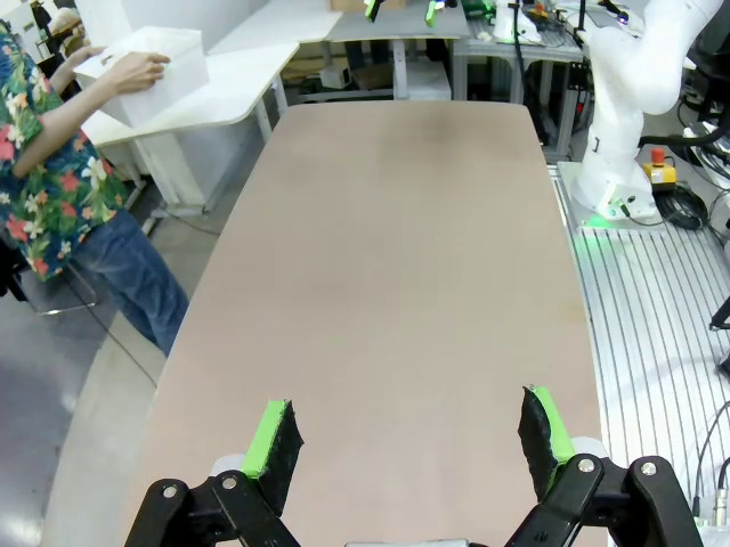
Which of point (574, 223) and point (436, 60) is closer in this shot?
point (574, 223)

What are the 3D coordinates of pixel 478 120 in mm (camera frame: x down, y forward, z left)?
(-365, 872, -256)

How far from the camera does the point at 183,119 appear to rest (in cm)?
109.8

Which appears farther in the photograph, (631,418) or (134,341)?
(134,341)

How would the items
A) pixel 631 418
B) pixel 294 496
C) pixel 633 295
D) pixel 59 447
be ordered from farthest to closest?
1. pixel 59 447
2. pixel 633 295
3. pixel 631 418
4. pixel 294 496

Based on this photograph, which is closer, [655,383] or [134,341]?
[655,383]

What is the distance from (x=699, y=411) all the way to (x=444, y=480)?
0.511 meters

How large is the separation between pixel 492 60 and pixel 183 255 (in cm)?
202.3

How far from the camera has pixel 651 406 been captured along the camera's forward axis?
0.564 m

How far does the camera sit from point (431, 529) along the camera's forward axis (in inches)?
15.46

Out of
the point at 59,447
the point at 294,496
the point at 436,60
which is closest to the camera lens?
the point at 294,496

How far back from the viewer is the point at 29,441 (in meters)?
1.421

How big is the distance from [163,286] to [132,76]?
2.001ft

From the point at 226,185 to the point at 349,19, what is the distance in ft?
3.975

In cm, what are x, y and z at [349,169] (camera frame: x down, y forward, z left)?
(-21.8, 79.1, 3.2)

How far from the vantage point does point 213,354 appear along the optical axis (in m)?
0.566

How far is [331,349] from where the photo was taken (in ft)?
1.809

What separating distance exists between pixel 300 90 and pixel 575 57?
5.282 ft

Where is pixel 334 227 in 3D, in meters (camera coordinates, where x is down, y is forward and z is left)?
(-0.090, 0.695, 0.053)

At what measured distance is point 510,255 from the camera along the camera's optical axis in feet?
2.026

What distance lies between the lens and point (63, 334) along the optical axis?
181.8 centimetres

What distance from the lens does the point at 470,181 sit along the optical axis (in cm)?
73.6

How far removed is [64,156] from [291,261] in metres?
0.608
